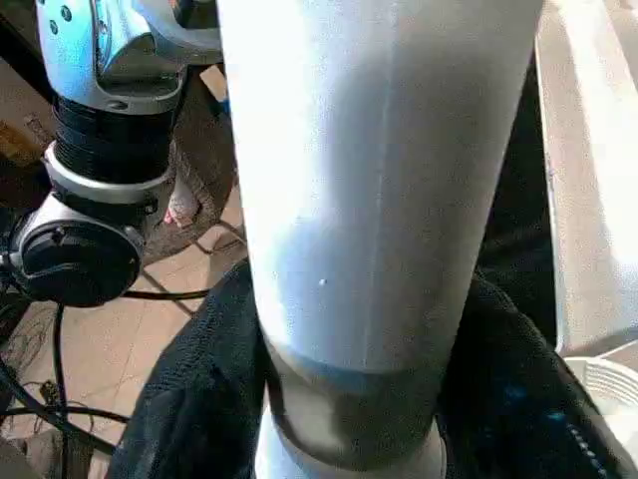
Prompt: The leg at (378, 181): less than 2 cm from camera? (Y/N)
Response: N.

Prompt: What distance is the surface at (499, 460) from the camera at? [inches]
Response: ~2.3 in.

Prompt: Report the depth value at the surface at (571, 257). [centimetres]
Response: ~23.2 cm.

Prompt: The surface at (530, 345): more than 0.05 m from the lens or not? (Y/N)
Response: Y.

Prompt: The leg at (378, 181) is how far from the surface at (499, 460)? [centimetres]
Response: ~4.7 cm.

